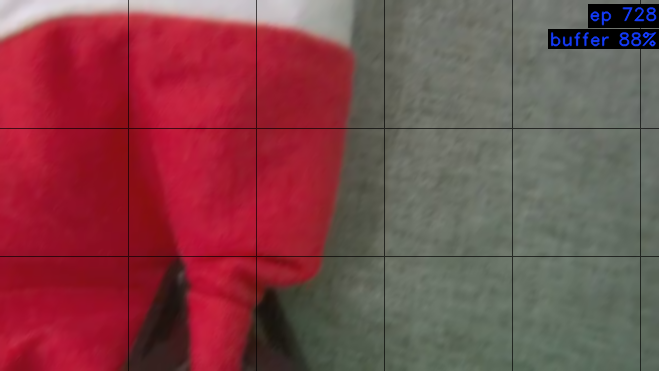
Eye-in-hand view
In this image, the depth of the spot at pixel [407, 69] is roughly 10.0 cm.
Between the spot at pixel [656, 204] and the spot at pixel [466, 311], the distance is 3.4 cm.
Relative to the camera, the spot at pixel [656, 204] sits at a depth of 9.7 cm.
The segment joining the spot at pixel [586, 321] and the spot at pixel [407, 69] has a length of 5.0 cm.
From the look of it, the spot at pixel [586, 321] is 9.5 cm from the camera.
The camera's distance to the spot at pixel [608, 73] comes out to 9.9 cm.
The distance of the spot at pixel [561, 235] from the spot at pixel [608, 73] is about 2.8 cm.
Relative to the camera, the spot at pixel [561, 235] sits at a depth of 9.6 cm.
